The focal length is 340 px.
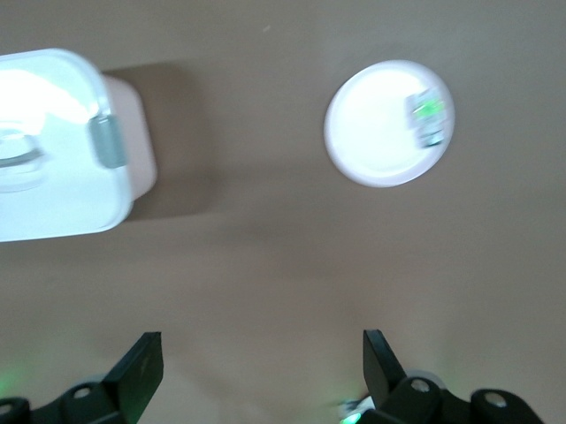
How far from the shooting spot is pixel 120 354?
728 millimetres

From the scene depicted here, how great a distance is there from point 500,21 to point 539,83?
0.107m

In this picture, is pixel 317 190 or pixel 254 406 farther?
pixel 254 406

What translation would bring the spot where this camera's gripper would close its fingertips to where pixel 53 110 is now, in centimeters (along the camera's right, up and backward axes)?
(-28.3, 19.0, -26.7)

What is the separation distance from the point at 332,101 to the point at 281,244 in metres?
0.257

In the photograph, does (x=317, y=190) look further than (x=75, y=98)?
Yes

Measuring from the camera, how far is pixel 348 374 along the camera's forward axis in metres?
0.676

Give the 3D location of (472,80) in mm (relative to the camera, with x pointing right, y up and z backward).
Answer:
(279, 198, -504)

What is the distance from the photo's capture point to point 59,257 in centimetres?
67.5

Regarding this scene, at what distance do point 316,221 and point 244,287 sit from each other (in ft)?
0.620

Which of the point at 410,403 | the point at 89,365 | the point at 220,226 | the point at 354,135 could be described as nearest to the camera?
the point at 410,403

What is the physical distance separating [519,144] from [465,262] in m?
0.207

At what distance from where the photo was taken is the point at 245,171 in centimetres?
58.3

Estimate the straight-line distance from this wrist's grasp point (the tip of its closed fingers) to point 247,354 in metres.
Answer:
0.576

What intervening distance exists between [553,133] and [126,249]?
0.748 metres

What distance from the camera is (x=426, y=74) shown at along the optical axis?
0.498 m

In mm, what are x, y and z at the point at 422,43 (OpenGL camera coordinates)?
(202, 250, -499)

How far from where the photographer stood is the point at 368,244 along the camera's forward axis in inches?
23.40

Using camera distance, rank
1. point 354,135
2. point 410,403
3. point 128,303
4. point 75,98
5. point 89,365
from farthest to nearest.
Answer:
point 89,365
point 128,303
point 354,135
point 75,98
point 410,403

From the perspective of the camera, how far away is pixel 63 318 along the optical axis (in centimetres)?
71.7

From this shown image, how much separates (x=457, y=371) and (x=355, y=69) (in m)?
0.580

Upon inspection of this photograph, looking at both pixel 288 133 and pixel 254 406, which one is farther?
pixel 254 406

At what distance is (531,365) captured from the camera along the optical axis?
2.046 ft

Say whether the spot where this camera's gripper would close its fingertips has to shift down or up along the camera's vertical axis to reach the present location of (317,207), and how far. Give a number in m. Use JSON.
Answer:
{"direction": "up", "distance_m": 0.071}

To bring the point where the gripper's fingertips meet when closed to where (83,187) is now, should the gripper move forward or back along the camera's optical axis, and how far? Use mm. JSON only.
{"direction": "forward", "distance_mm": 294}

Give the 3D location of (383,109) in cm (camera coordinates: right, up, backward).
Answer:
(15.2, 16.1, -52.7)

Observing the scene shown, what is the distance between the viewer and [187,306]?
0.673 metres
